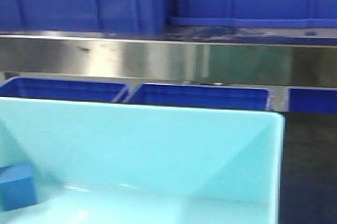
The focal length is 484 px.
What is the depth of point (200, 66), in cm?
69.3
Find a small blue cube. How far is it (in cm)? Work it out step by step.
Location: (18, 188)
Opposite edges: (11, 165), (22, 207)
Size in pixels = sqrt((22 - 11)**2 + (207 - 165)**2) = 43 px
Physical size ~ 4.5 cm
Distance = focal length * physical size / size in pixels = 484 * 4.5 / 43 = 50.7 cm
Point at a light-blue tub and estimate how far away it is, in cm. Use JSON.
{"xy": [159, 140], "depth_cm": 49.3}
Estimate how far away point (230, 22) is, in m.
0.818
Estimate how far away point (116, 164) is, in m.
0.518
